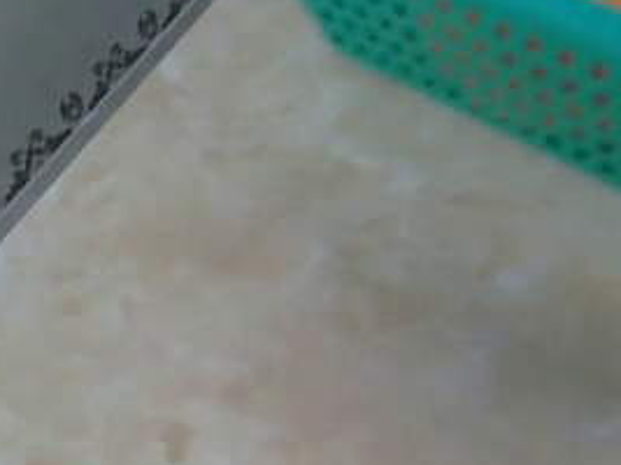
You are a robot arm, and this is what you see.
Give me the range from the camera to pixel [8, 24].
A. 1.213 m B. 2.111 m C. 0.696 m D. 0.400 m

D

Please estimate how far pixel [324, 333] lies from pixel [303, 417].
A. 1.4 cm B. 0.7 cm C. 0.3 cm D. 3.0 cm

D

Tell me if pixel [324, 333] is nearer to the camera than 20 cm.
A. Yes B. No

B

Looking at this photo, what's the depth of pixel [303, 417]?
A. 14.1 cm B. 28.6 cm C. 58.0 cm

B

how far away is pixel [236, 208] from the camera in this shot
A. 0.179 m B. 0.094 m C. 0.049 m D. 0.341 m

D

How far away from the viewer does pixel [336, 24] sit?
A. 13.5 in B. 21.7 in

A

